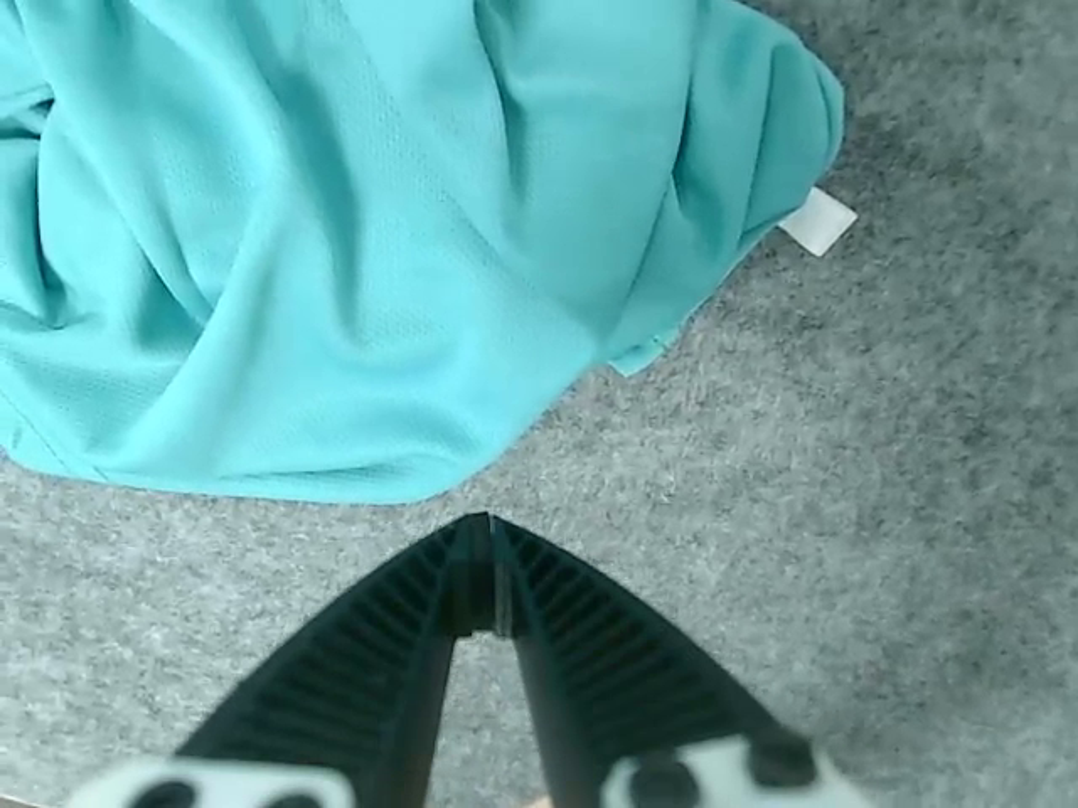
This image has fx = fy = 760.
1. If this photo were flipped top to bottom, which half would the part of the teal shirt at x=324, y=239 appear in, left or right?
Left.
2. The small white tag at x=821, y=219 should sit in the middle of the final image. Trimming is not allowed, only adding canvas: which side, left or right?
Right.
3. With the gripper at the image centre, which of its sides is less likely to bump the teal shirt at x=324, y=239, left or right?
Right.
